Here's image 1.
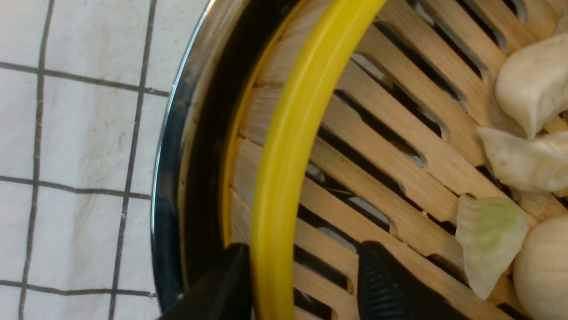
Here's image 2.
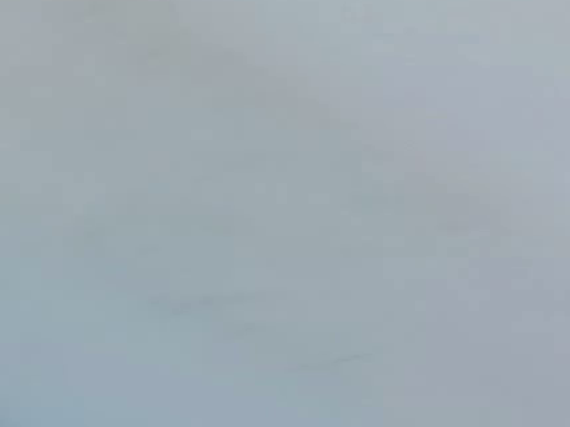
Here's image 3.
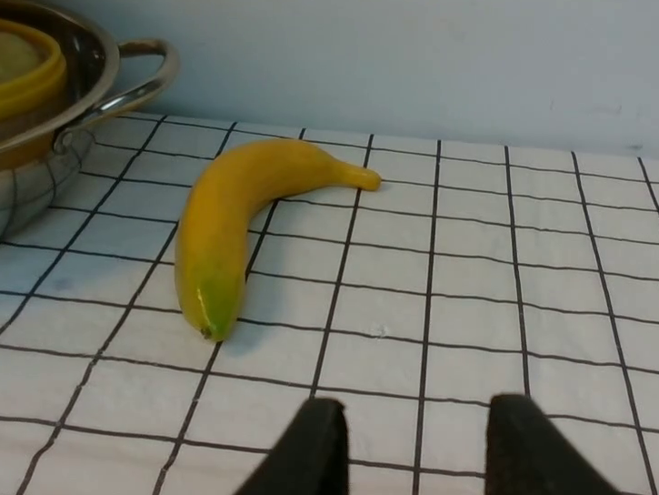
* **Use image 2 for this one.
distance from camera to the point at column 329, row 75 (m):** 0.272
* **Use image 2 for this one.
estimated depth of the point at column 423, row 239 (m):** 0.305
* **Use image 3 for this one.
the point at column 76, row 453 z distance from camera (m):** 0.335
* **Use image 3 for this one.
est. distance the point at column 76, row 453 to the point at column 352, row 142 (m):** 0.315
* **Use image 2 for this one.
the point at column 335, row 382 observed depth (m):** 0.359
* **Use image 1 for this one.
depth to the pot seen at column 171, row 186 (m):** 0.121
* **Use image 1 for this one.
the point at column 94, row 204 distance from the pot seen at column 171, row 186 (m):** 0.084
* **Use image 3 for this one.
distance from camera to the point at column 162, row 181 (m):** 0.522
